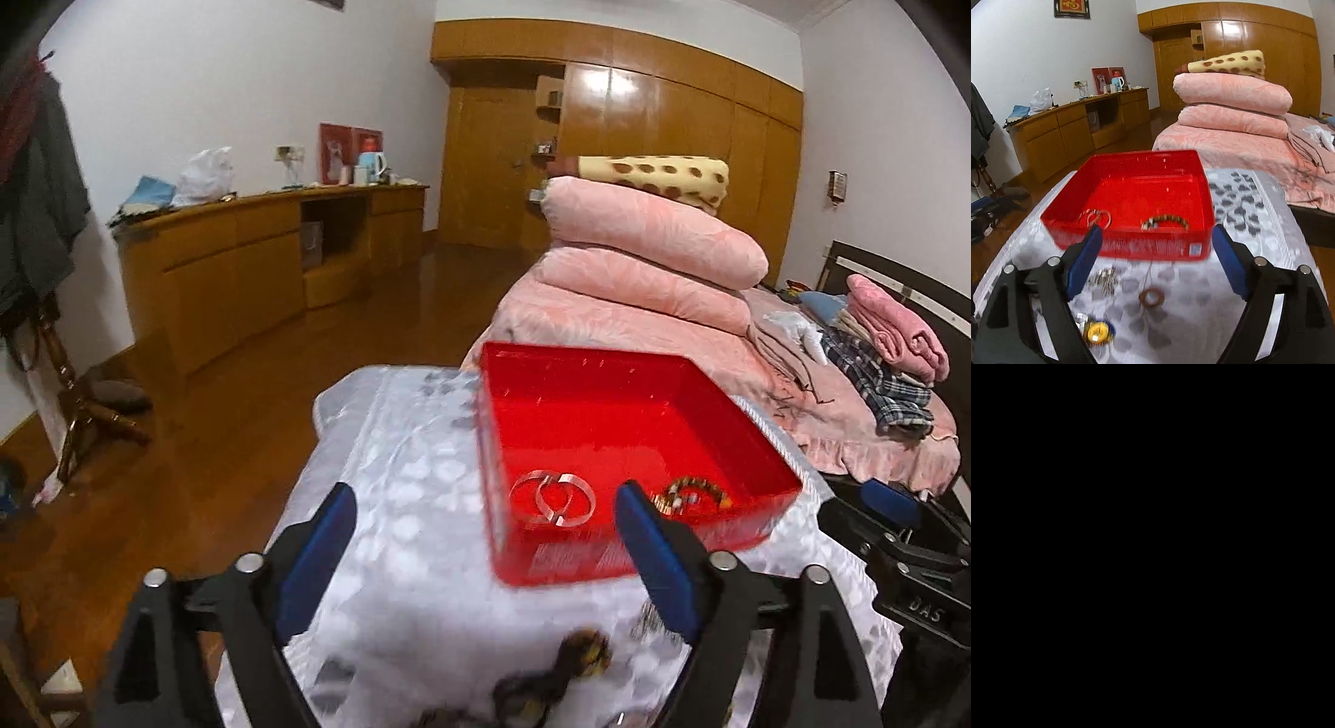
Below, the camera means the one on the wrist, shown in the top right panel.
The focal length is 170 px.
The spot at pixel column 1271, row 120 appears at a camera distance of 68.2cm.
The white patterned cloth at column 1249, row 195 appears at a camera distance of 30.7cm.
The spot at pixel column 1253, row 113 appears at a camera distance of 71.7cm.
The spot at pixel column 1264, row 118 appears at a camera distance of 69.3cm.
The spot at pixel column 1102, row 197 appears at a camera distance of 36.3cm.
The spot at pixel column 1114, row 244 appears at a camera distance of 20.4cm.
